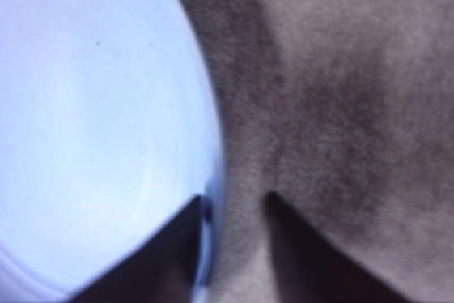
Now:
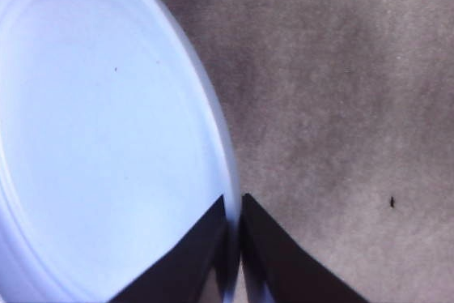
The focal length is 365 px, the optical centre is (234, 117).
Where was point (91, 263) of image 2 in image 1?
out of view
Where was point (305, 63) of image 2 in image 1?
[372, 25]
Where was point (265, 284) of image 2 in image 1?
on the gripper
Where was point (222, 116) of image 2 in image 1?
moved
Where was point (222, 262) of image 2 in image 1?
on the gripper
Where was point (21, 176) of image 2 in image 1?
out of view
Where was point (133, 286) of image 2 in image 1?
on the gripper
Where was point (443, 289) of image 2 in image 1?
out of view
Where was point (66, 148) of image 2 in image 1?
out of view
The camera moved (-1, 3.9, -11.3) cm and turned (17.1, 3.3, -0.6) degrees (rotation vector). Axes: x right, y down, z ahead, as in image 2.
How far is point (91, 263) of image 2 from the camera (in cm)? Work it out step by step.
Same point in image 1: out of view, so can't triangulate
Depth by eye ≈ 18.7 cm
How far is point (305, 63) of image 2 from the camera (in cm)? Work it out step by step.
Same point in image 1: (372, 25)
Lens distortion: small
With the camera's turn undone = (372, 25) rotated by (-17.1, -3.3, 0.6) degrees = (345, 138)
Shift in y = 138 − 63 = 75 px
Pixels from centre = 138 − 117 = 21 px
Depth = (focal length × move down − pixels from centre × move ahead) / shift = (365 × 3.9 − 21 × (-11.3)) / 75 = (1423.5 − (-237.3)) / 75 = 1660.8 / 75 = 22.1 cm
